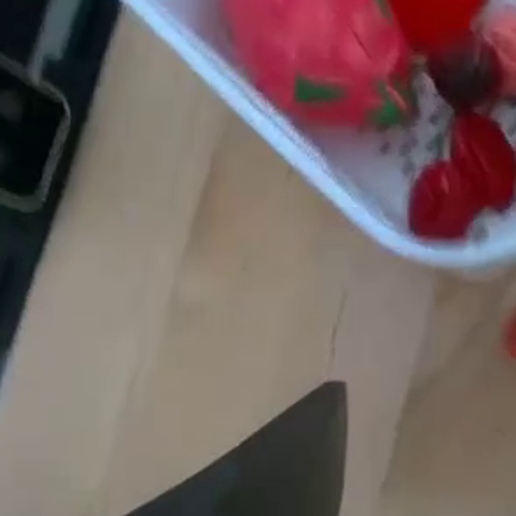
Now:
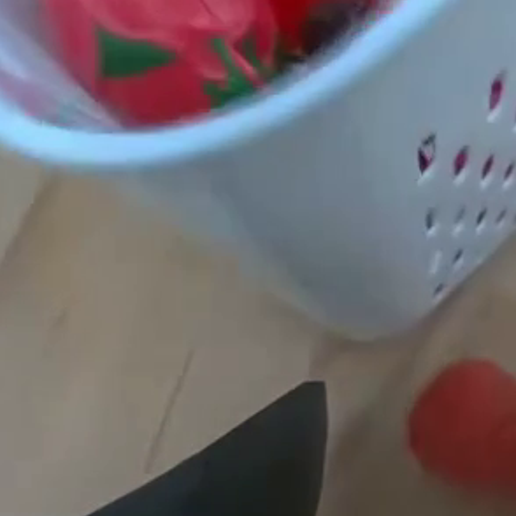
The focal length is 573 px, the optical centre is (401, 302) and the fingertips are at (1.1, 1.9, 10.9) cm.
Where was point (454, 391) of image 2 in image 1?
out of view
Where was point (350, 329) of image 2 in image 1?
[460, 274]
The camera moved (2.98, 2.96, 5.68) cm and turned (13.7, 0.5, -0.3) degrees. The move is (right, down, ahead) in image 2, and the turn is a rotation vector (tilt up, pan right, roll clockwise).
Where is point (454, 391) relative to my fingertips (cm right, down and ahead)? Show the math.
In image 1: out of view, so can't triangulate
Depth by eye ≈ 12.2 cm
Right of the camera = (x − centre x) × depth / focal length = (454 − 401) × 12.2 / 573 = 1.1 cm
Down from the camera = (y − centre y) × depth / focal length = (391 − 302) × 12.2 / 573 = 1.9 cm
From the fingertips = (right, down, depth) − fingertips = (1.1, 1.9, 12.2) − (1.1, 1.9, 10.9) = (0.0, 0.0, 1.3) cm
Between the fingers? maybe
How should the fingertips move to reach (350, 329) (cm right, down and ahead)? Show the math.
In image 1: (460, 274)
Lens distortion: small
With the camera's turn undone = (460, 274) rotated by (-13.7, -0.5, 0.3) degrees = (456, 413)
Shift in x = 456 − 350 = 106 px
Pixels from centre = 456 − 401 = 55 px
Depth = (focal length × move right − pixels from centre × move ahead) / shift = (573 × 2.98 − 55 × 5.68) / 106 = (1707.54 − 312.4) / 106 = 1395.14 / 106 = 13.2 cm
Right of the camera = (x − centre x) × depth / focal length = (350 − 401) × 13.2 / 573 = -1.2 cm
Down from the camera = (y − centre y) × depth / focal length = (329 − 302) × 13.2 / 573 = 0.6 cm
From the fingertips = (right, down, depth) − fingertips = (-1.2, 0.6, 13.2) − (1.1, 1.9, 10.9) = (-2.3, -1.3, 2.3) cm
Between the fingers? no
